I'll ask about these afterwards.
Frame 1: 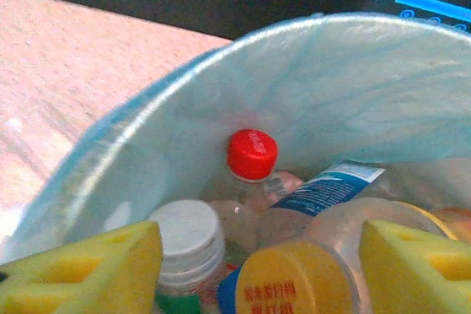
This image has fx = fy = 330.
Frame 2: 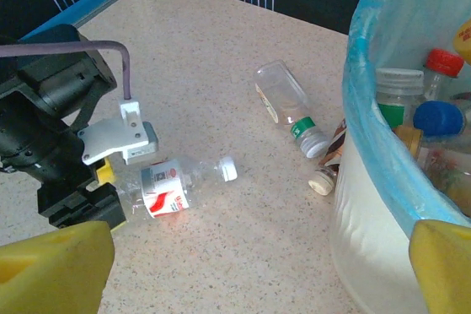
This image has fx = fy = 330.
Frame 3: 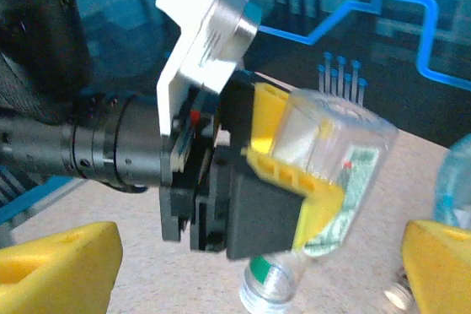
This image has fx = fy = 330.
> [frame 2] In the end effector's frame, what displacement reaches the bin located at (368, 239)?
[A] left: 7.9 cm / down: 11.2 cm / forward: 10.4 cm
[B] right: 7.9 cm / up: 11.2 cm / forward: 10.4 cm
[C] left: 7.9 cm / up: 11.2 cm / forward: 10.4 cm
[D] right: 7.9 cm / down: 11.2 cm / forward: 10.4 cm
[D]
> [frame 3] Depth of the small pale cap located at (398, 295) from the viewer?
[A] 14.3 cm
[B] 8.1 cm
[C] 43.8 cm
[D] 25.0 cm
[C]
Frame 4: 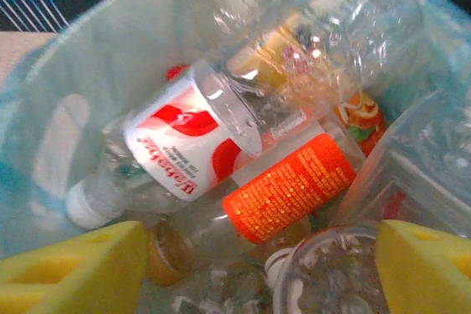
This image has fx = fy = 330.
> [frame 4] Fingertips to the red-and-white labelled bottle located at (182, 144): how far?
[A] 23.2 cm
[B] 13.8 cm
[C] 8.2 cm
[C]
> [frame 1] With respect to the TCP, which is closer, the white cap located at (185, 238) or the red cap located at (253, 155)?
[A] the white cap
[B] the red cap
[A]
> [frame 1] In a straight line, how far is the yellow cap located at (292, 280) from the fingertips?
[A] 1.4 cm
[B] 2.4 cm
[A]
